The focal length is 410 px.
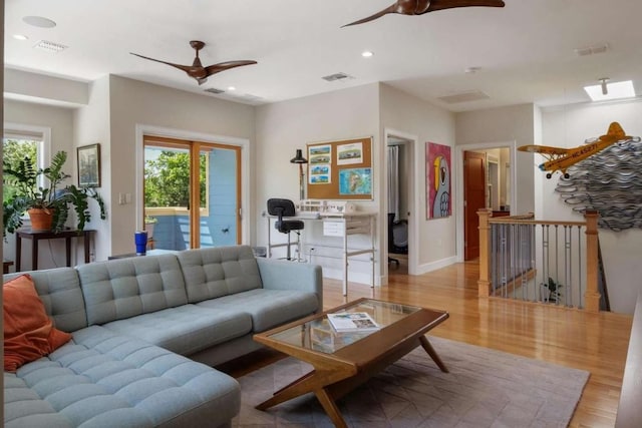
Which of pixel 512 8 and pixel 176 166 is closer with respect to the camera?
pixel 512 8

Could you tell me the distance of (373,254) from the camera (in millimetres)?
5527

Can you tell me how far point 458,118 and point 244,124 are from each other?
3.85 meters

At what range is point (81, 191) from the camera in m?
5.30

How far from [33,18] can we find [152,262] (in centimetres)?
247

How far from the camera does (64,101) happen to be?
5293mm

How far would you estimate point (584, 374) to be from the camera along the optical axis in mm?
2721

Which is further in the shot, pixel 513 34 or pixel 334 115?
pixel 334 115

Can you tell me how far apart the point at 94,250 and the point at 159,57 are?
2.66 metres

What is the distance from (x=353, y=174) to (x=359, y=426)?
13.4 ft

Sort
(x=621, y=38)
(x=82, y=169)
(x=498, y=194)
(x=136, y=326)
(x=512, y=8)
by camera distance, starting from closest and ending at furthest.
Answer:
(x=136, y=326)
(x=512, y=8)
(x=621, y=38)
(x=82, y=169)
(x=498, y=194)

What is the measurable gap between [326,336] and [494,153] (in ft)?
28.6

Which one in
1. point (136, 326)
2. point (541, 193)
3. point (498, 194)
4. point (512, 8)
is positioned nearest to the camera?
point (136, 326)

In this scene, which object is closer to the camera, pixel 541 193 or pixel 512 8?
pixel 512 8

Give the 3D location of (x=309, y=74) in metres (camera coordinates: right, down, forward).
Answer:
(-0.15, -1.78, 5.21)

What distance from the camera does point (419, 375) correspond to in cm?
272

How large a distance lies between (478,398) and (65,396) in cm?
213

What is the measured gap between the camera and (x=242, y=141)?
6793 millimetres

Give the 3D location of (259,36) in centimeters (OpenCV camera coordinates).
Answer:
(-60, -173, 399)

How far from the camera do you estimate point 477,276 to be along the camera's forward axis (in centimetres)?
613

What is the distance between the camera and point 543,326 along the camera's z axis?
149 inches

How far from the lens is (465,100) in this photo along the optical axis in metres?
6.51

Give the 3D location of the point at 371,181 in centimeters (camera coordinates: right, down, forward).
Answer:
(70, -44, 565)
